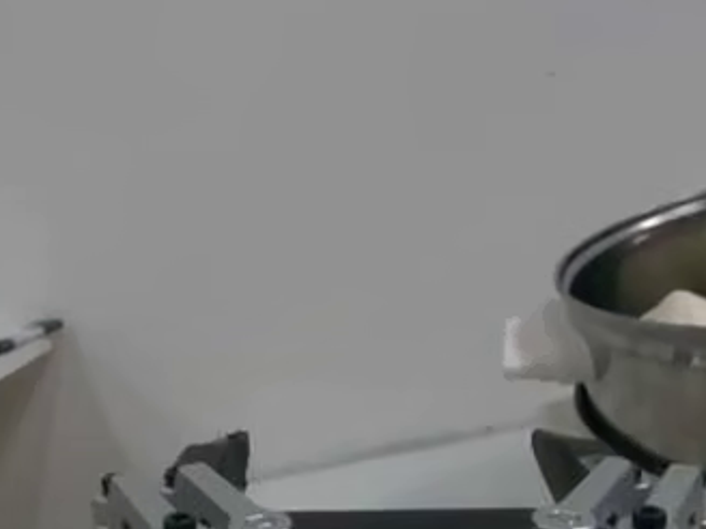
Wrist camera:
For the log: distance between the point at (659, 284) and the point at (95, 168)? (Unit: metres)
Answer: Around 0.531 metres.
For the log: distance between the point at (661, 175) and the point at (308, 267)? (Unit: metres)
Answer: Around 0.339 metres.
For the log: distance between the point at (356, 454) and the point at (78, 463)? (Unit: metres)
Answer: Around 0.310 metres.
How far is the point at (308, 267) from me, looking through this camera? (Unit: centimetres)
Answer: Around 69.9 centimetres.
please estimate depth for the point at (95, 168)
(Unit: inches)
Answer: Roughly 27.8 inches from the viewpoint.
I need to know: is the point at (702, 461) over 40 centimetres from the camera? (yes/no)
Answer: No.
